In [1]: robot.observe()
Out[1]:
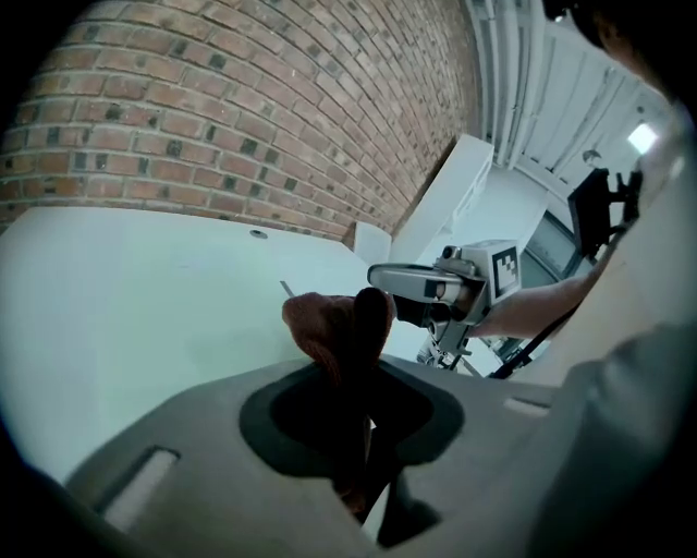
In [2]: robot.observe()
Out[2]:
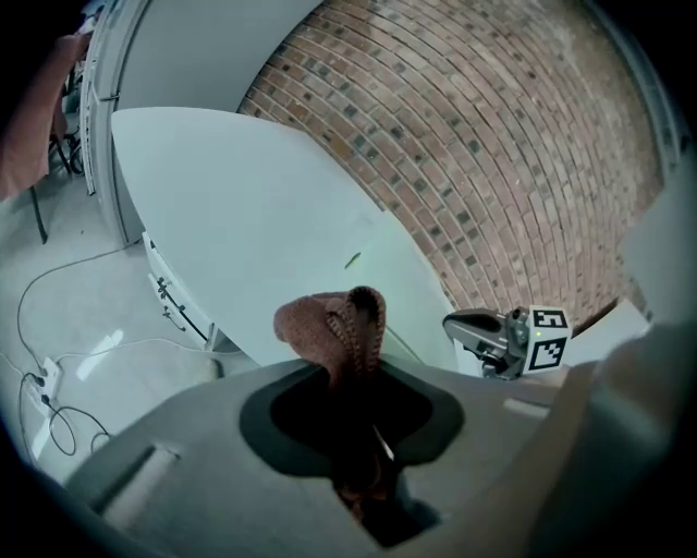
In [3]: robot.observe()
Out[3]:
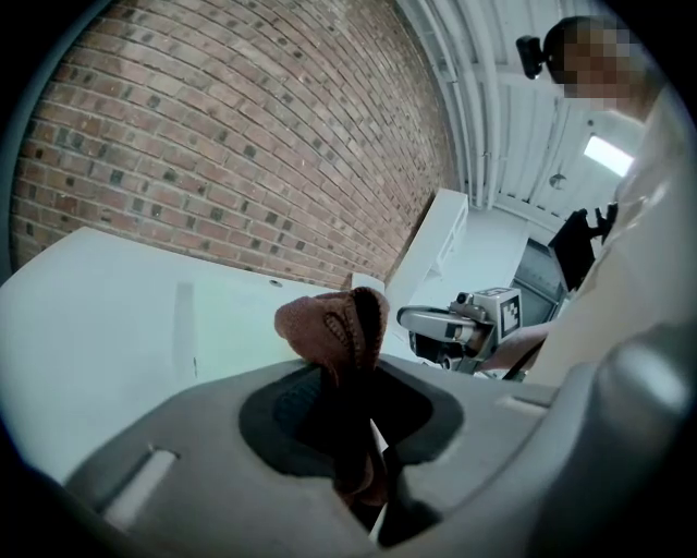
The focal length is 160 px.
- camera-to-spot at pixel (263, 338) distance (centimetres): 34.4
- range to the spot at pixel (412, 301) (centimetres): 132.9
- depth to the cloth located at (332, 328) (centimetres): 9.0
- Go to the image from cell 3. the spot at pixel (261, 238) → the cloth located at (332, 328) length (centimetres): 64.1
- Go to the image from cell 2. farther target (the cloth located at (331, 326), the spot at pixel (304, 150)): spot at pixel (304, 150)
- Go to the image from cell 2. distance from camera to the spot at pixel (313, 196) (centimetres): 28.9
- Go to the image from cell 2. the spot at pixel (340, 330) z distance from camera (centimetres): 8.7
